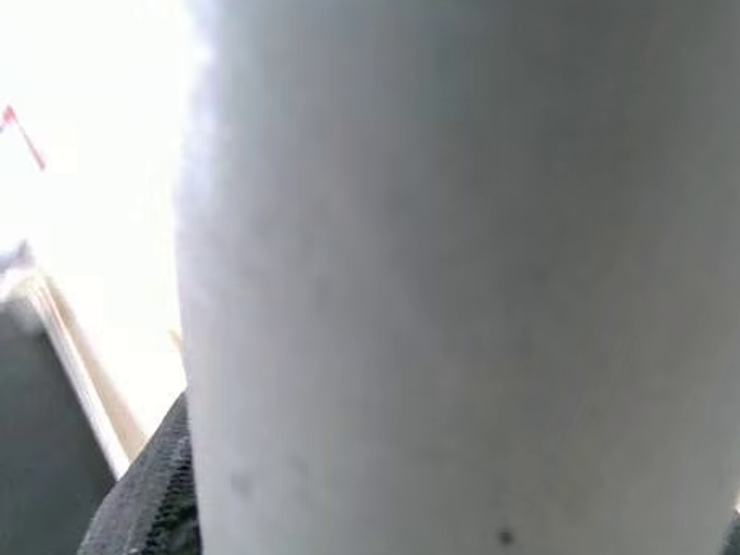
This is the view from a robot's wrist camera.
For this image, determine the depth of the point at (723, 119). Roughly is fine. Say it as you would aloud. Forty-five millimetres
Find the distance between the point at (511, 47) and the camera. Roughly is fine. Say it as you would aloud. Forty-two millimetres
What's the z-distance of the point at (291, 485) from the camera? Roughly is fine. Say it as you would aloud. Fifty-five millimetres
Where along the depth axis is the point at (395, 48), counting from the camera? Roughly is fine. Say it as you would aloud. Forty-three millimetres
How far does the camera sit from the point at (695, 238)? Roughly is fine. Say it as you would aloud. Forty-seven millimetres
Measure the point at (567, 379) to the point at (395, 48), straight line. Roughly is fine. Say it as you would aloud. Twenty-six millimetres
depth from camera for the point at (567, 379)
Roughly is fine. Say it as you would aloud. Forty-eight millimetres
